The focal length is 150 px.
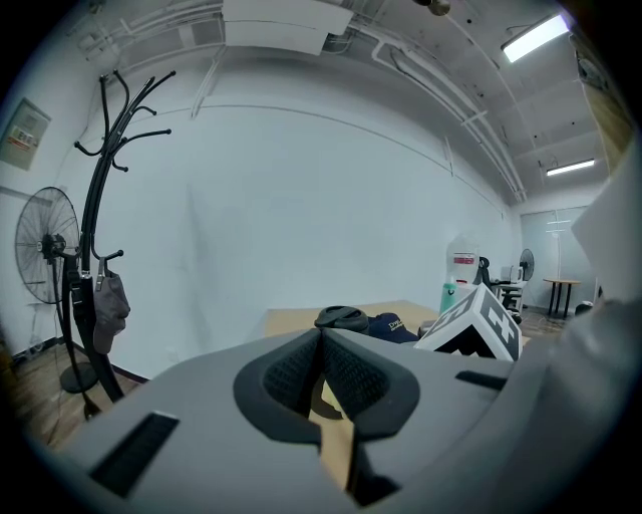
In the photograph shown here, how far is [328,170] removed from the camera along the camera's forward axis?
1.007 metres

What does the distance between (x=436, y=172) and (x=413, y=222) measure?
0.840 meters

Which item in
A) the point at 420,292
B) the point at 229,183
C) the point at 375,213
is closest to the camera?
the point at 229,183

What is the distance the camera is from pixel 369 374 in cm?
6.0

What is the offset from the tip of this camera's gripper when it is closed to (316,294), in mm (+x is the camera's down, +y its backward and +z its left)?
(208, -862, 36)

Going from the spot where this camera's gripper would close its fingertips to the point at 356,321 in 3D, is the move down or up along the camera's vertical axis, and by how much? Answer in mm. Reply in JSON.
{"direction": "down", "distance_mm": 63}

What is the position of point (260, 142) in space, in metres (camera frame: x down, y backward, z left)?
(-0.785, -0.876, 0.421)

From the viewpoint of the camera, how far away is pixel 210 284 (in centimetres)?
79.2

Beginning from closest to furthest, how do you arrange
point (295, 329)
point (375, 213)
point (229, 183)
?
point (295, 329) → point (229, 183) → point (375, 213)

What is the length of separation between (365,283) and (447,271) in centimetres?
106.5

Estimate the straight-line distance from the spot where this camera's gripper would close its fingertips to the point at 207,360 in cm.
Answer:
8.4

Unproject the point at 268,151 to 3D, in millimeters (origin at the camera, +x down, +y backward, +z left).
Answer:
(-708, -892, 358)

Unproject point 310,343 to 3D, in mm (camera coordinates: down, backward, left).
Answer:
(61, -94, 7)

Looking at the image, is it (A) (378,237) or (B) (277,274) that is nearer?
(B) (277,274)

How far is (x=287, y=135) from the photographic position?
92.7 centimetres

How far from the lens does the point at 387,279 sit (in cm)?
113.3

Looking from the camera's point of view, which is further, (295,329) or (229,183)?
(229,183)

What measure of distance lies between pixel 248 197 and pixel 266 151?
360 millimetres

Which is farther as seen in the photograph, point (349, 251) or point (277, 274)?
point (349, 251)

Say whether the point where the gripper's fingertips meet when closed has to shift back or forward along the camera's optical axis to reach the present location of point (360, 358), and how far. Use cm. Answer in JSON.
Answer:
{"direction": "back", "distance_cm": 4.2}

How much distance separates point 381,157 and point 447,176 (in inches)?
43.02

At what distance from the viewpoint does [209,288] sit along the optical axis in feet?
2.591

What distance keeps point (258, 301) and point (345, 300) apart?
57.9 cm

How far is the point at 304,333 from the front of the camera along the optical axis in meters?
0.100

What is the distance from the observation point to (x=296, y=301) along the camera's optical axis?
0.936 m

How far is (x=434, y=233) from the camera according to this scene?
4.304ft

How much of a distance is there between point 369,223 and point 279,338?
111.1 cm
